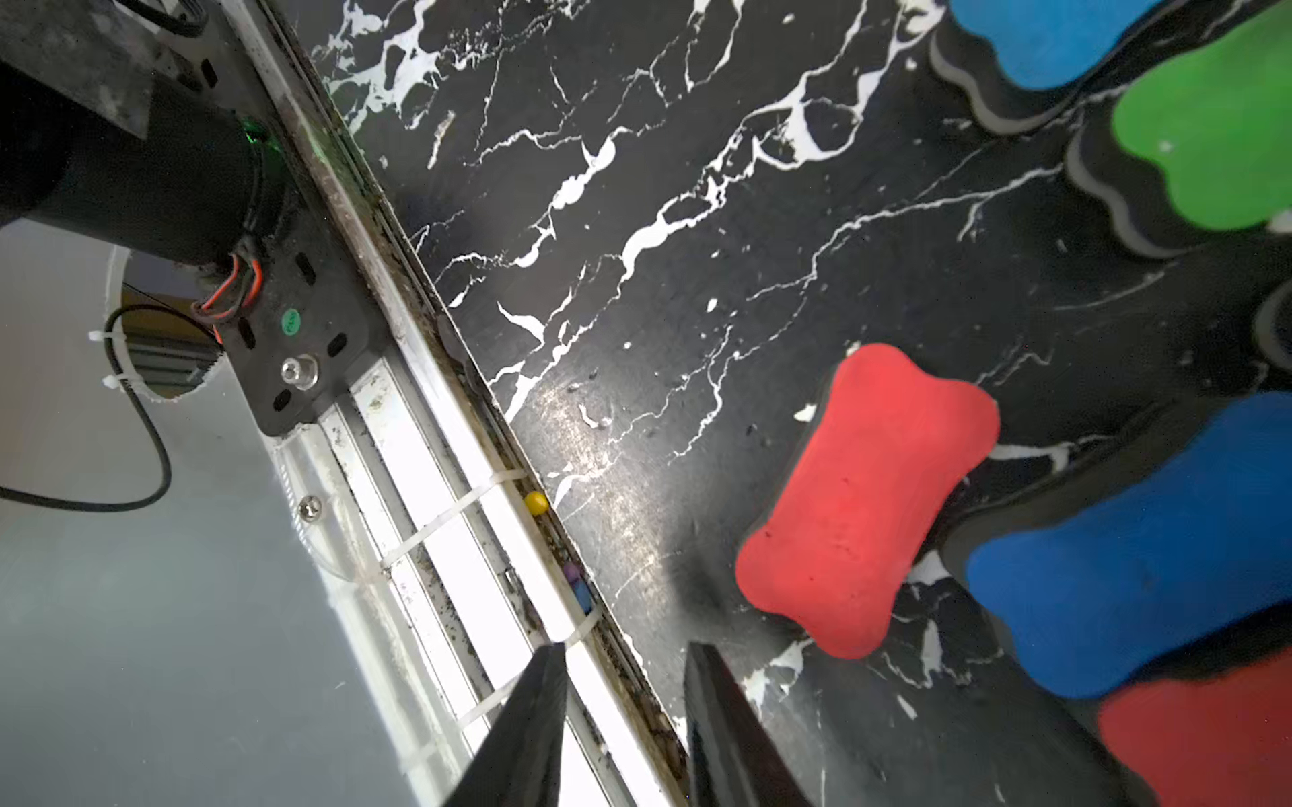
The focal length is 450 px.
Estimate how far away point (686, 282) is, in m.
0.147
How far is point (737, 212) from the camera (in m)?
0.143
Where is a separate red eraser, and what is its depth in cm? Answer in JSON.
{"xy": [904, 427], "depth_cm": 11.0}
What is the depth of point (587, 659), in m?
0.153
